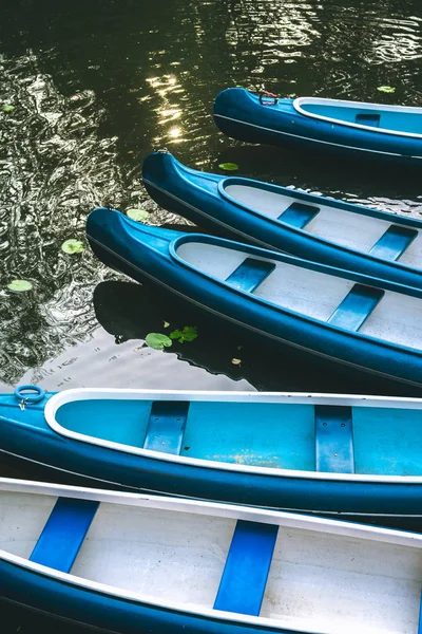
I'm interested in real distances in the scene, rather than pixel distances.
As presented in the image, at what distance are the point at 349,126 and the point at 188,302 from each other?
380 cm

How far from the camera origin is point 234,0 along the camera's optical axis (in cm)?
1450

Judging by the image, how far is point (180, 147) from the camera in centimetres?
1041

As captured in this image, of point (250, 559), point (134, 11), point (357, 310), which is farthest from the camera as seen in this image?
point (134, 11)

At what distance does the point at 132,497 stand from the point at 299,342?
228 cm

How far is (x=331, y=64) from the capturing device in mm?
12383

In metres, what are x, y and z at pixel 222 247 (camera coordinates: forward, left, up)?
(7.39, -0.11, 0.72)

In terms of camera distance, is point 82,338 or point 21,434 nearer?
point 21,434

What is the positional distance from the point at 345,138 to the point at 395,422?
4887 mm

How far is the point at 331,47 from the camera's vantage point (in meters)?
12.9

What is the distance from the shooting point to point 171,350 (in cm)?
719

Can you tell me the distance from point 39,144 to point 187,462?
6.92 meters

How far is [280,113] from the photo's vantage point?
31.3 ft

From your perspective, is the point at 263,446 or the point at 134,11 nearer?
the point at 263,446

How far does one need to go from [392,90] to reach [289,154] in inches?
102

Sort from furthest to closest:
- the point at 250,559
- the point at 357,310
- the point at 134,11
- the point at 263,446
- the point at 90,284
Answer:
the point at 134,11, the point at 90,284, the point at 357,310, the point at 263,446, the point at 250,559

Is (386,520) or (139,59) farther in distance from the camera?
(139,59)

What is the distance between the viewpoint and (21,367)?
7074mm

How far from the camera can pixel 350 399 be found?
554 cm

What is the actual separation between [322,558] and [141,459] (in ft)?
4.73

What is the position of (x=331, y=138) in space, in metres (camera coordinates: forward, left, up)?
(9.41, -1.59, 2.34)

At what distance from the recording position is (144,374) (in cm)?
693

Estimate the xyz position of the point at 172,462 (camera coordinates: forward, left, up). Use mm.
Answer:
(5137, 277, -1043)
